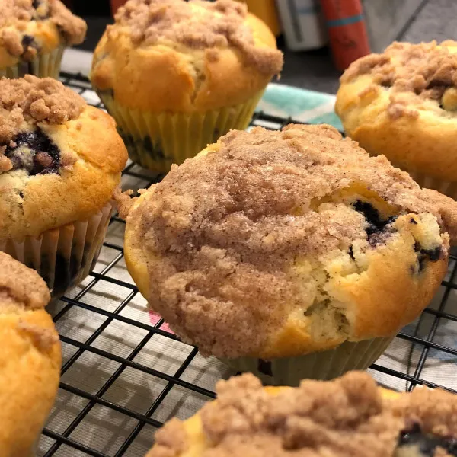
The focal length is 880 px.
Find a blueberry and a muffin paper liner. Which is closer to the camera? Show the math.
Blueberry: at (34, 153), depth ≈ 28.9 cm
Muffin paper liner: at (314, 362), depth ≈ 25.8 cm
Depths: 25.8 < 28.9
Closer: muffin paper liner
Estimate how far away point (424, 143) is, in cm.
30.5
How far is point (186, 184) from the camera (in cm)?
26.4
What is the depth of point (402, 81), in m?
0.321
